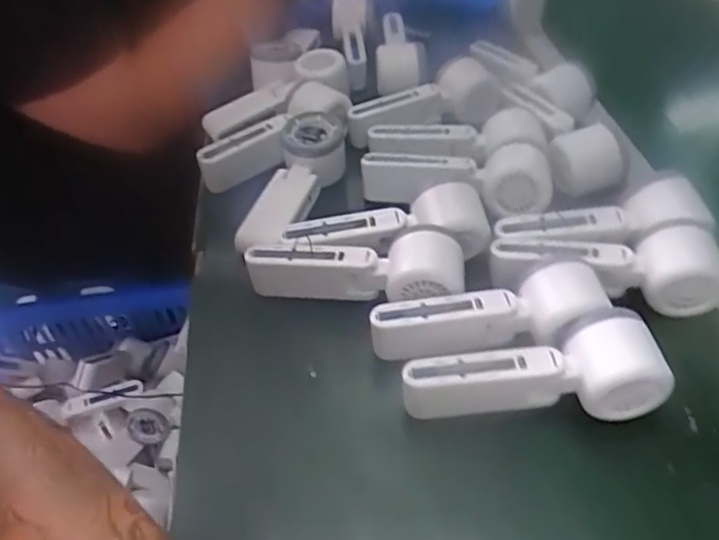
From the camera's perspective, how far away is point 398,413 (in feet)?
1.395

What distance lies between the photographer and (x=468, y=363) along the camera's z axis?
1.300 ft

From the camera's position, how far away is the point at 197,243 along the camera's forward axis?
52.3 cm

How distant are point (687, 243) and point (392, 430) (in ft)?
0.800

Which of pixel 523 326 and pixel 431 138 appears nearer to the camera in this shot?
pixel 523 326

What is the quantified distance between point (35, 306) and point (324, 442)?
631 millimetres

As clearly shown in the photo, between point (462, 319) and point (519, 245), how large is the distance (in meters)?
0.089

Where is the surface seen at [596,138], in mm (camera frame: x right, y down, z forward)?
(201, -112, 520)

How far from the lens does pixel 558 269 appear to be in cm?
42.7

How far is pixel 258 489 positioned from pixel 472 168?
1.004 ft

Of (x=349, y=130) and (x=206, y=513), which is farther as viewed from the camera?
(x=349, y=130)

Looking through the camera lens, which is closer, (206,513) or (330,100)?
(206,513)

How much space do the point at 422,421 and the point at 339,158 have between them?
246 millimetres

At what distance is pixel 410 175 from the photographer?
1.713 feet

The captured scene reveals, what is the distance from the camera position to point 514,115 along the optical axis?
56.4cm

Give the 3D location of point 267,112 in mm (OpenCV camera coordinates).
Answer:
(-87, -148, 574)

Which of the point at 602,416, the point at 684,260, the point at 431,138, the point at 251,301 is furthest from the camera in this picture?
the point at 431,138

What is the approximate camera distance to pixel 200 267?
1.673 ft

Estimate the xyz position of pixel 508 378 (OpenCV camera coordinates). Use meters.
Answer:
(0.094, 0.068, 0.386)

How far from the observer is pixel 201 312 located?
0.495 m

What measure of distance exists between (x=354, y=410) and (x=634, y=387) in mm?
183

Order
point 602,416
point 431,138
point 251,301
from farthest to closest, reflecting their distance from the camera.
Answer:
point 431,138
point 251,301
point 602,416

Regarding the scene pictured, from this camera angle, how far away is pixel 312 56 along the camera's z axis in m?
0.619
